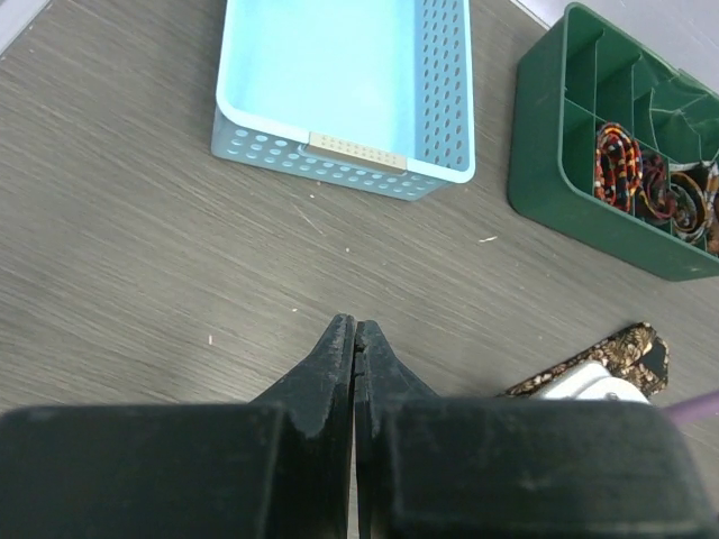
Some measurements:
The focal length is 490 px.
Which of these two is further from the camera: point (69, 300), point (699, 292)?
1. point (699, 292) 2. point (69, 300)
1
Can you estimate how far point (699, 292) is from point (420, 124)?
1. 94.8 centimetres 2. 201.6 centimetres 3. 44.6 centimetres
3
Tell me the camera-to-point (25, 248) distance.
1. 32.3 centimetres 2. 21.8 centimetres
1
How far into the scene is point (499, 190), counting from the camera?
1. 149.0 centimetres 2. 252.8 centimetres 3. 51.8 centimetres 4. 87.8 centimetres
3
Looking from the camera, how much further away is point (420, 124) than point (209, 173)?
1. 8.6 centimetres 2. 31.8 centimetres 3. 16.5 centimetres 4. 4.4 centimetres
1
